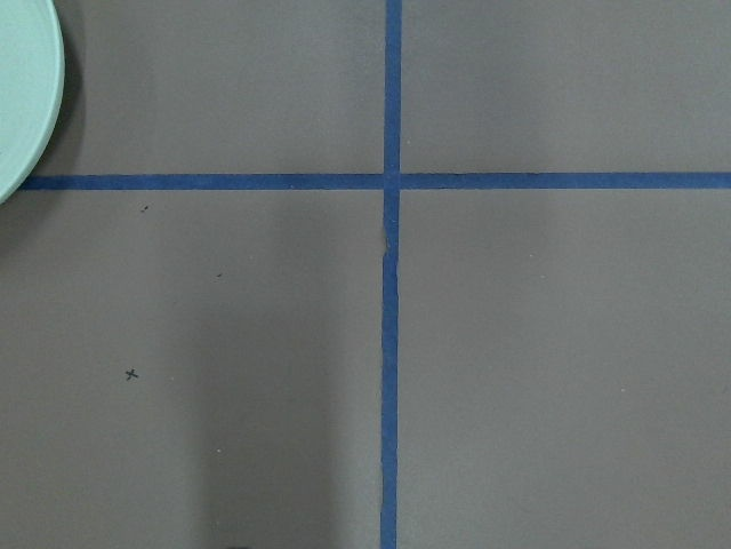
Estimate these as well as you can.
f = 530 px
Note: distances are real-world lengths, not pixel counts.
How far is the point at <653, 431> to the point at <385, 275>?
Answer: 19.2cm
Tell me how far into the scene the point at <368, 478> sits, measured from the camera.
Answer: 33.3cm
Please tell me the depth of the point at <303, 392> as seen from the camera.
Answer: 33.7cm
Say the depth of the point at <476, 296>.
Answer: 33.3cm
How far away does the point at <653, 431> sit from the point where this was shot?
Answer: 32.7cm
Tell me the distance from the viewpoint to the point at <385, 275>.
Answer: 33.6cm
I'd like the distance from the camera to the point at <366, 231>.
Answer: 33.8cm
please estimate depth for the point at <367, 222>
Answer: 33.8cm
